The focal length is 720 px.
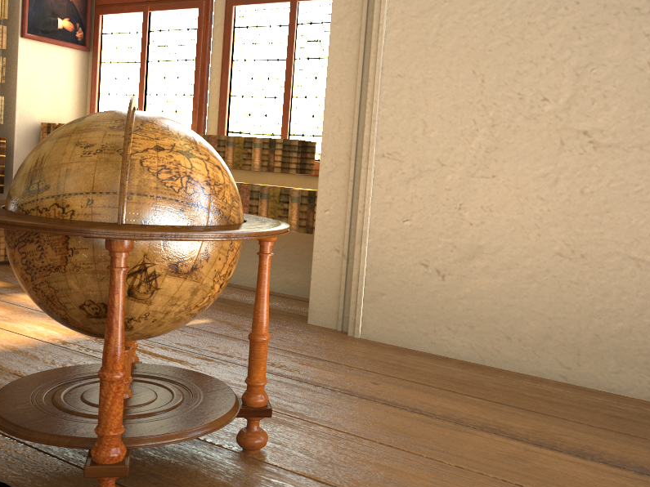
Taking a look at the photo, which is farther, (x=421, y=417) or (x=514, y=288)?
(x=514, y=288)

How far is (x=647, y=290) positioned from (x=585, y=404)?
771 mm

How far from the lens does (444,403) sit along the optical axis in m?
3.95

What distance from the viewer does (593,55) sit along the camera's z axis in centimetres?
436

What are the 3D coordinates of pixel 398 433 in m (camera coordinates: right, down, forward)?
(0.35, 0.90, 3.44)

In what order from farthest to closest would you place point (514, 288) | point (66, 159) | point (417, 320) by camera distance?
point (417, 320) > point (514, 288) > point (66, 159)

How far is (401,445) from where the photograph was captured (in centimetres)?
329

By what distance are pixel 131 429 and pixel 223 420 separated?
0.36 meters

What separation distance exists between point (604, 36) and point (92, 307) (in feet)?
11.1

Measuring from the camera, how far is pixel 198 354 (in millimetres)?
4575

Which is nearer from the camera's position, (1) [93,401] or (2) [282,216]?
(1) [93,401]

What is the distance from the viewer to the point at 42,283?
2.55m

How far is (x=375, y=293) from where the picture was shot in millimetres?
5252

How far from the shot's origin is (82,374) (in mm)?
3194

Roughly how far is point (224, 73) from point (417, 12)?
2692mm

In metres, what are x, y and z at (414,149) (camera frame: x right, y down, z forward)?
(0.63, -0.65, 5.03)

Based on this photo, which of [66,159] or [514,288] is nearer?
[66,159]

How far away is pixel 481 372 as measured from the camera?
15.2 ft

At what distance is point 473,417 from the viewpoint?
148 inches

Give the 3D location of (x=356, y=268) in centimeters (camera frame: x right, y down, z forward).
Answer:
(23, 18, 533)

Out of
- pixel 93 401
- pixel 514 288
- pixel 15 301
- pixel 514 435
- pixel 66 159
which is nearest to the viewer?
pixel 66 159

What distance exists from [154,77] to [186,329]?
3575mm

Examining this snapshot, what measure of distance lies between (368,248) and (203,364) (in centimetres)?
155
